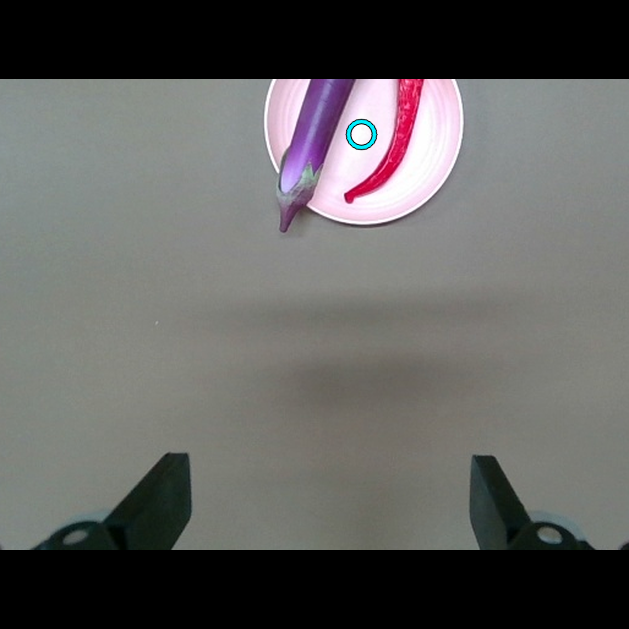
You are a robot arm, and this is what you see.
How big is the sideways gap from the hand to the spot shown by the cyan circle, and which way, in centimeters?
1 right
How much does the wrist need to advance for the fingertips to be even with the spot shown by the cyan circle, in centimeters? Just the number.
34
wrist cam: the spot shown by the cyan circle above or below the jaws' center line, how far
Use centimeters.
19 up
